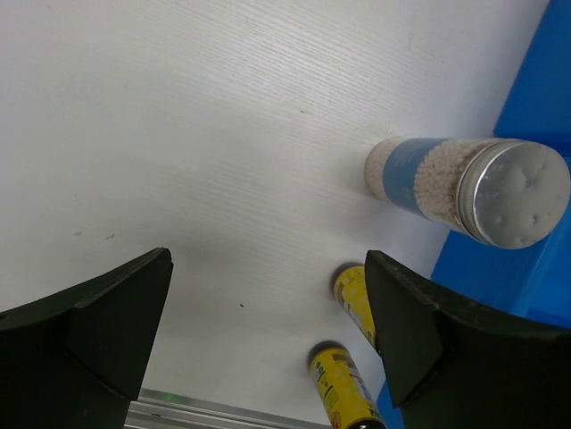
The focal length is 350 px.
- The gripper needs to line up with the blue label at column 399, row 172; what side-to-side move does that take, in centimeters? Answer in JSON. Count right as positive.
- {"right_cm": 9.2}
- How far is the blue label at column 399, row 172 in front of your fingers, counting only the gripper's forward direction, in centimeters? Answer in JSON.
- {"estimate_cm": 10.6}
